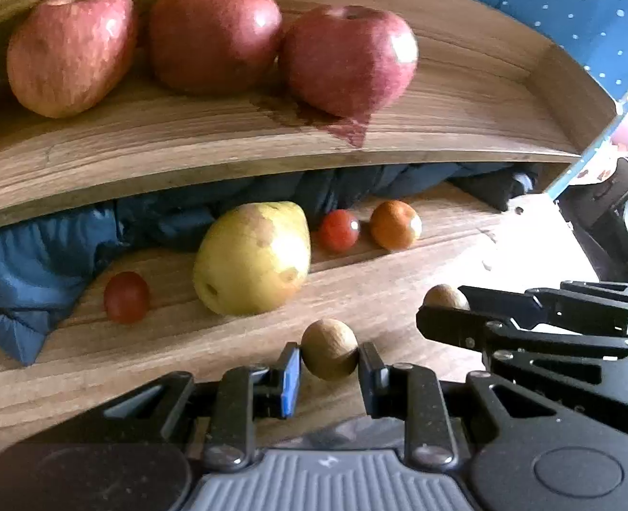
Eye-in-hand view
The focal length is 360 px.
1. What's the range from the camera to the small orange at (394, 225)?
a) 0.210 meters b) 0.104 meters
a
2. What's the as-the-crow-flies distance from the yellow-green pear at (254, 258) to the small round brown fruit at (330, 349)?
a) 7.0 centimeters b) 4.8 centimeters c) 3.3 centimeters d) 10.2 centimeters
b
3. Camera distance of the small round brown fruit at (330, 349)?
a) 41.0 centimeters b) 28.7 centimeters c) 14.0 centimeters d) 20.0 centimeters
c
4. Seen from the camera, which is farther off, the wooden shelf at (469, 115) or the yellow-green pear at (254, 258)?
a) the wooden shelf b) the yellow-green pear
a
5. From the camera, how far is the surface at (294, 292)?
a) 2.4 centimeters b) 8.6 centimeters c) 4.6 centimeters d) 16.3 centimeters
d
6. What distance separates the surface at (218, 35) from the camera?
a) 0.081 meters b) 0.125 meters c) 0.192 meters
b
